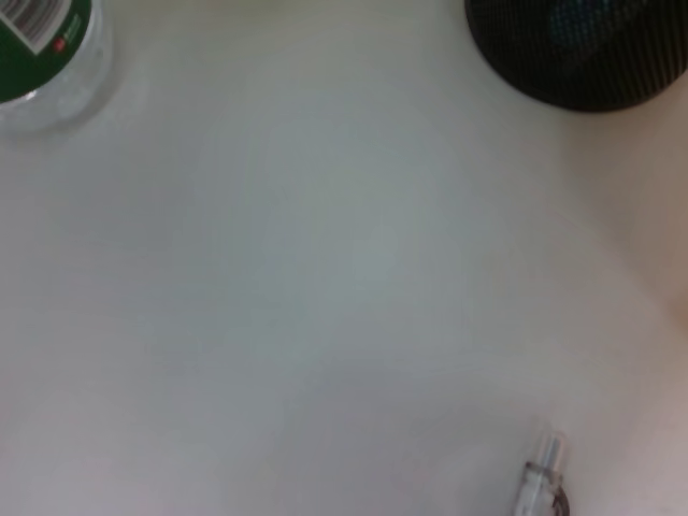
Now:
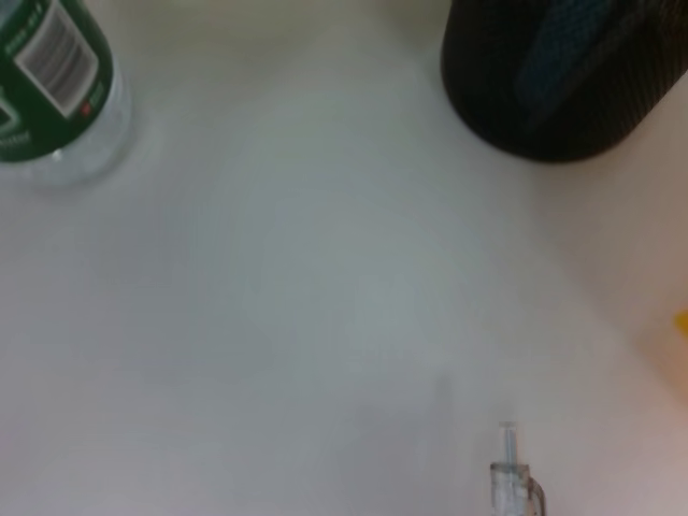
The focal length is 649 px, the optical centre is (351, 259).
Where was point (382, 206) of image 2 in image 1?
[397, 162]
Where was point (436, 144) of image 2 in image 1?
[459, 91]
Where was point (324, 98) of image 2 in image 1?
[332, 35]
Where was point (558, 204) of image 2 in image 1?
[593, 161]
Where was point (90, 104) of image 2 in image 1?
[65, 40]
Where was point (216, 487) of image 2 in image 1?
[214, 468]
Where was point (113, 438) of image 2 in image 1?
[100, 414]
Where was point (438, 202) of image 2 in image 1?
[459, 157]
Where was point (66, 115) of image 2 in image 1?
[36, 52]
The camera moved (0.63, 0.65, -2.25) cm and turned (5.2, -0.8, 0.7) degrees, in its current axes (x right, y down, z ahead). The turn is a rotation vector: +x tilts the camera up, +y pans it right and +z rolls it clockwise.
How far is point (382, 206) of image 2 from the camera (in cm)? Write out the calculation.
In image 1: (397, 162)
Lens distortion: small
Corrected for the turn = (397, 162) rotated by (-5.2, 0.8, -0.7) degrees = (405, 221)
Parallax in x = 405 - 382 = 23 px
Pixels from centre = 405 - 351 = 54 px
Depth = (focal length · move right - pixels from centre · move ahead) / parallax = (649 · 0.63 - 54 · (-2.25)) / 23 = (408.87 - (-121.5)) / 23 = 530.37 / 23 = 23.1 cm
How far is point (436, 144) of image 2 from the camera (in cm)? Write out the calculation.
In image 1: (459, 91)
Lens distortion: small
Corrected for the turn = (459, 91) rotated by (-5.2, 0.8, -0.7) degrees = (465, 151)
Parallax in x = 465 - 436 = 29 px
Pixels from centre = 465 - 351 = 114 px
Depth = (focal length · move right - pixels from centre · move ahead) / parallax = (649 · 0.63 - 114 · (-2.25)) / 29 = (408.87 - (-256.5)) / 29 = 665.37 / 29 = 22.9 cm
